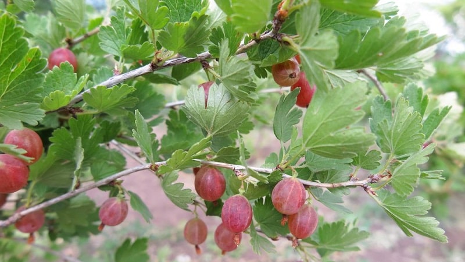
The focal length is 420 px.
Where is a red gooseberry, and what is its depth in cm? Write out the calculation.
Location: (26, 142)
Edge pixels: (10, 131), (41, 153)
Size in pixels = √((41 - 10)² + (153 - 131)²) = 38 px
Physical size ≈ 2.0 cm
Distance from the camera = focal length · physical size / size in pixels = 420 · 2.0 / 38 = 22.1 cm
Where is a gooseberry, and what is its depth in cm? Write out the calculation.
Location: (196, 233)
Edge pixels: (194, 218), (197, 253)
Size in pixels = √((197 - 194)² + (253 - 218)²) = 35 px
Physical size ≈ 2.3 cm
Distance from the camera = focal length · physical size / size in pixels = 420 · 2.3 / 35 = 27.6 cm
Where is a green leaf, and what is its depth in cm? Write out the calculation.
Location: (382, 46)
Edge pixels: (339, 53), (440, 38)
Size in pixels = √((440 - 339)² + (53 - 38)²) = 102 px
Physical size ≈ 4.2 cm
Distance from the camera = focal length · physical size / size in pixels = 420 · 4.2 / 102 = 17.3 cm
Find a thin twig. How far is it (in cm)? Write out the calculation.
Location: (175, 61)
Edge pixels: (64, 106), (283, 21)
Size in pixels = √((283 - 64)² + (106 - 21)²) = 235 px
Physical size ≈ 12.3 cm
Distance from the camera = focal length · physical size / size in pixels = 420 · 12.3 / 235 = 22.0 cm
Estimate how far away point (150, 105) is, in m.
0.292
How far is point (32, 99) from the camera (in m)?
0.207
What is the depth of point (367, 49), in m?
0.175
